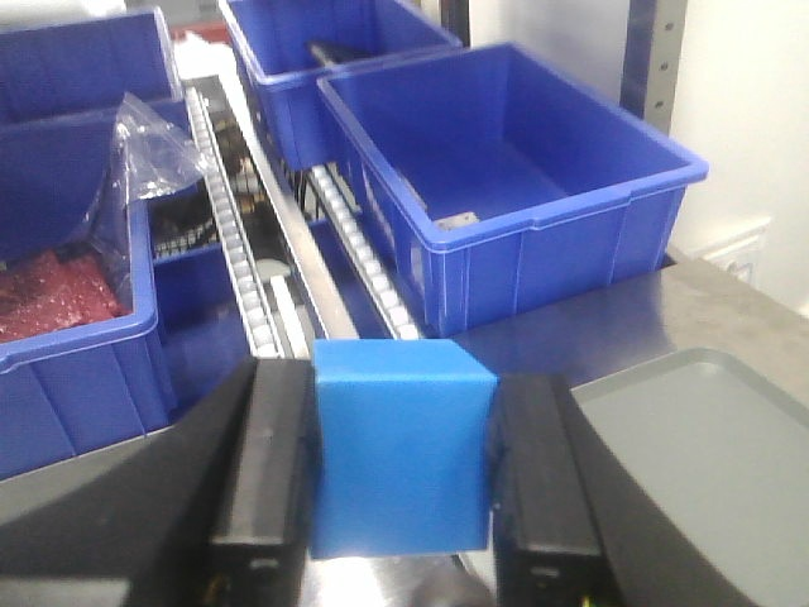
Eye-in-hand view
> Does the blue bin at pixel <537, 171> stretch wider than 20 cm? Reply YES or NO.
YES.
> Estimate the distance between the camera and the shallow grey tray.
~55.3 cm.
